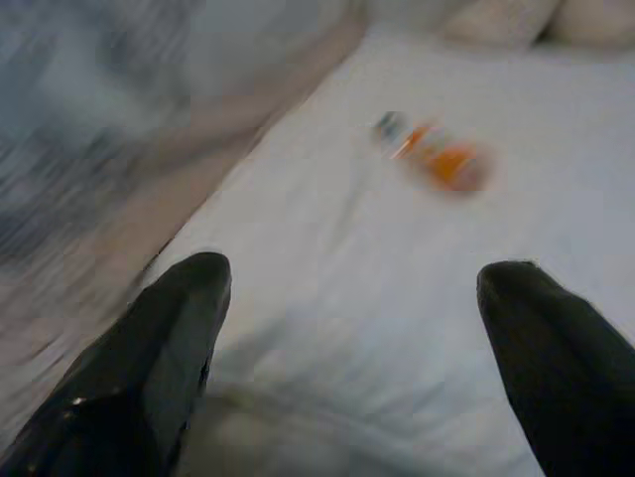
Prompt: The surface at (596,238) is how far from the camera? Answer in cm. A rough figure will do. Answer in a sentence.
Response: The camera is 42 cm from the surface at (596,238).

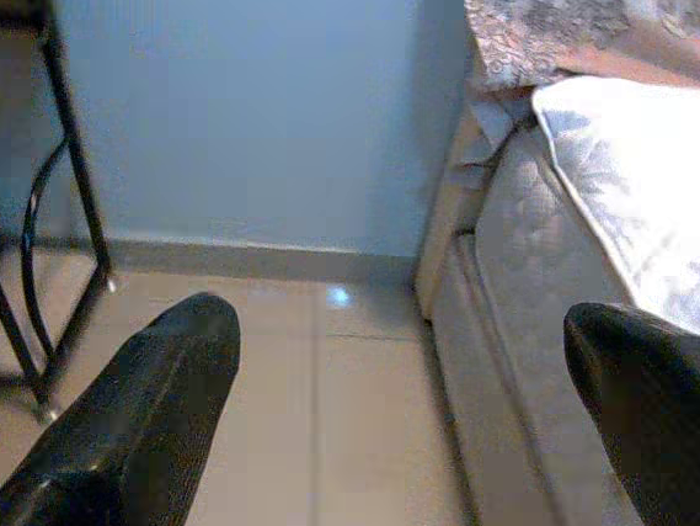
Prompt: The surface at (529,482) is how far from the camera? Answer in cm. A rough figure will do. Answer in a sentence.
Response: The camera is 57 cm from the surface at (529,482).

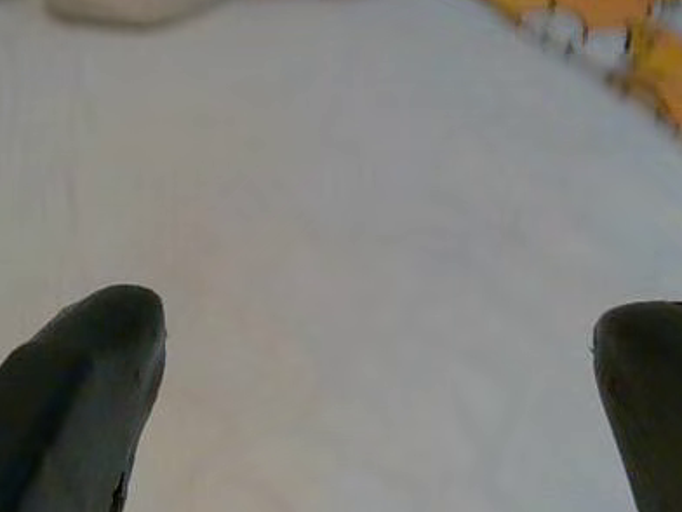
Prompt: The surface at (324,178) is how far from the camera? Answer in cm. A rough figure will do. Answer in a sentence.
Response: The camera is 65 cm from the surface at (324,178).

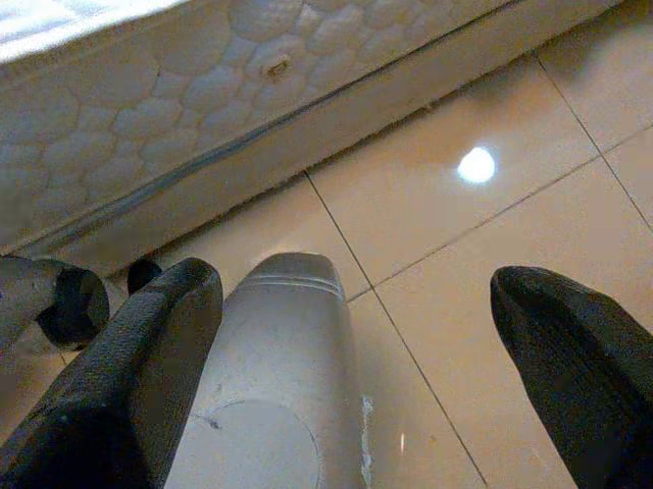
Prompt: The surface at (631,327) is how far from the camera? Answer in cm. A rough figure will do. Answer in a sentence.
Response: The camera is 7 cm from the surface at (631,327).

